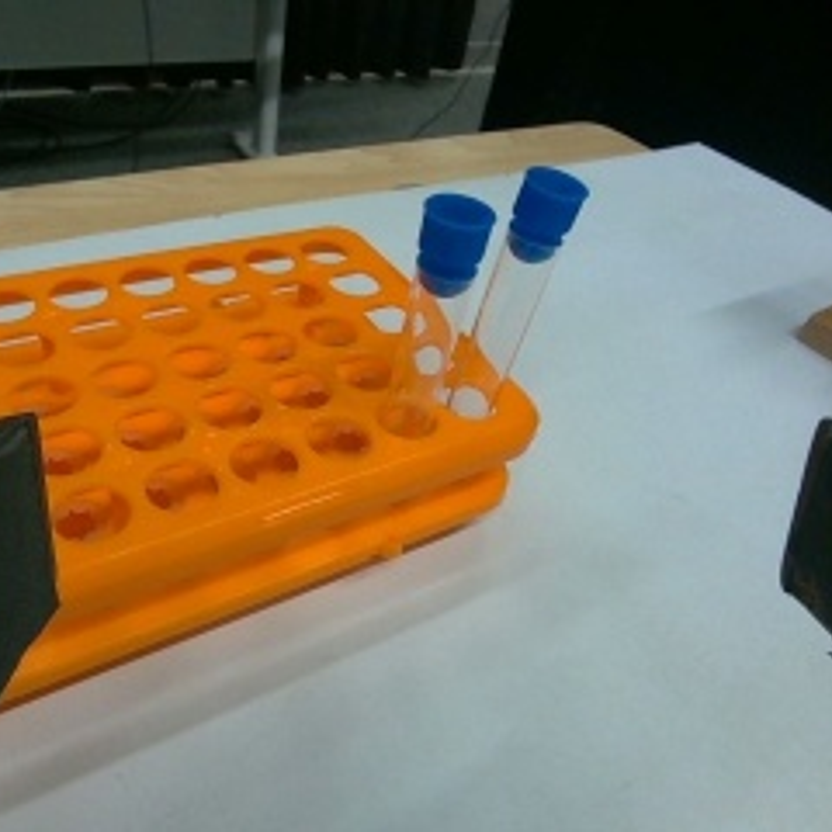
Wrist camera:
Given that the test tube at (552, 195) won't move, must the orange rack at (195, 358) go left or right to reach it? Format: JSON
Answer: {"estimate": "right"}
is the blue cap at (455, 216) too wide for a gripper opening of 3 centimeters? Format: JSON
Answer: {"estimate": false}
Relative to the blue cap at (455, 216), which way is the orange rack at (195, 358) in the photo: right or left? Format: JSON
Answer: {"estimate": "left"}
Relative to the photo, should the blue cap at (455, 216) be pushed down or up so it arrives at the orange rack at (195, 358)? Format: JSON
Answer: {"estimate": "down"}
In the image, going from the orange rack at (195, 358) to the test tube, is the direction up or down? Format: JSON
Answer: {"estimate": "up"}
